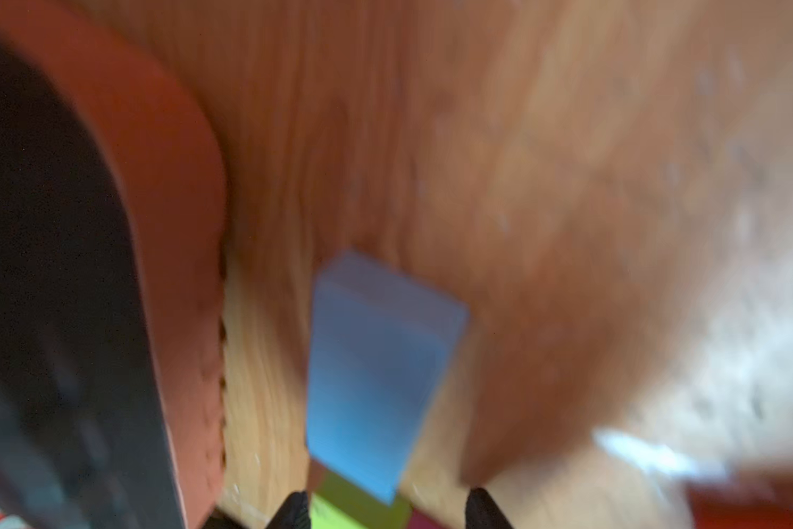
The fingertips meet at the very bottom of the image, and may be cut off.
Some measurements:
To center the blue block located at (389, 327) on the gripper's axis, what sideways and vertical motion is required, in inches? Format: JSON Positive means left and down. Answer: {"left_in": 0.0, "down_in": -2.2}
